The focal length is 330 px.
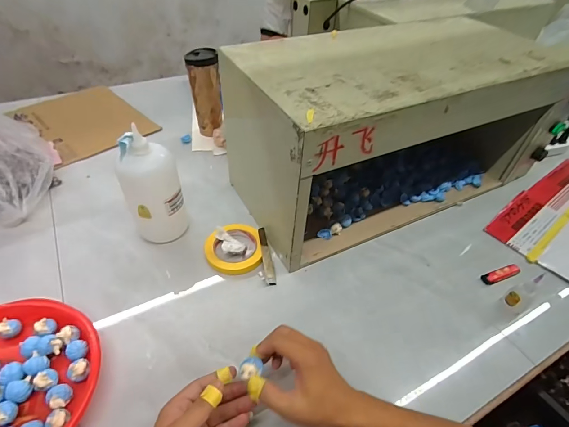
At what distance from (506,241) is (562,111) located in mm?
275

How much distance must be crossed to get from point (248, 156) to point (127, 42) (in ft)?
5.662

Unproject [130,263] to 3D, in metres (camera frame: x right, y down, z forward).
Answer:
(-0.272, 0.090, 0.585)

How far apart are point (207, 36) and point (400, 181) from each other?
178.2cm

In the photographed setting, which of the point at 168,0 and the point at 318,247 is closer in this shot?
the point at 318,247

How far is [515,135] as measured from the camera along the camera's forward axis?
2.328 feet

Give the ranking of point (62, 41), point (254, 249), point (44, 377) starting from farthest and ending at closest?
point (62, 41) > point (254, 249) > point (44, 377)

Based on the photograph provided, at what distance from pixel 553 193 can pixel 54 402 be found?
38.35 inches

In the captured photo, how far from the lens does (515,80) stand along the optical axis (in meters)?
0.537

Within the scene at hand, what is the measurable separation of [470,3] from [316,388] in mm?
462

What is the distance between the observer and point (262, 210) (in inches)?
24.70

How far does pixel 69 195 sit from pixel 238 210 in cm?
35.7

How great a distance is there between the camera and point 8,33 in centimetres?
161.8

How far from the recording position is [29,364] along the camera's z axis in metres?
0.431

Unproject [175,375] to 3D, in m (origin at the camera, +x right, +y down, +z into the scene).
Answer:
(-0.153, 0.227, 0.454)

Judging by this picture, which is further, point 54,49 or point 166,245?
point 54,49

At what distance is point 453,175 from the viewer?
765 mm

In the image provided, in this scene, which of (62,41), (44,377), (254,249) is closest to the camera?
(44,377)

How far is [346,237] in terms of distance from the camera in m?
0.635

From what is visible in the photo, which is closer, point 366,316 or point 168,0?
point 366,316

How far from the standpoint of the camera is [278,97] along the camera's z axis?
17.81 inches

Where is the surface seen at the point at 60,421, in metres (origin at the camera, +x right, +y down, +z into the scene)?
(-0.268, 0.249, 0.384)

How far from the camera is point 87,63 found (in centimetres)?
182.5
